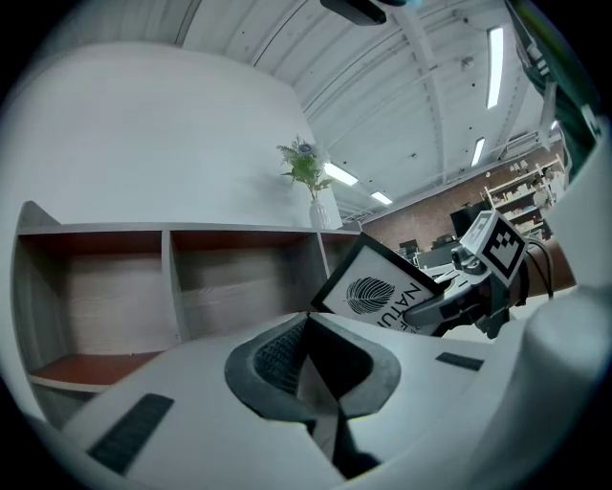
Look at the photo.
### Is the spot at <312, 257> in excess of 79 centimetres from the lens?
no

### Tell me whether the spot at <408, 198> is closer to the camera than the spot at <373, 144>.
no

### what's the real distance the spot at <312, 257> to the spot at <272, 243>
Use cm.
11.6 centimetres

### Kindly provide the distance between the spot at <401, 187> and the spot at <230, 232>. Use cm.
504.2 centimetres

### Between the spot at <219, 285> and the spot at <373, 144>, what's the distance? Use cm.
302.9 centimetres

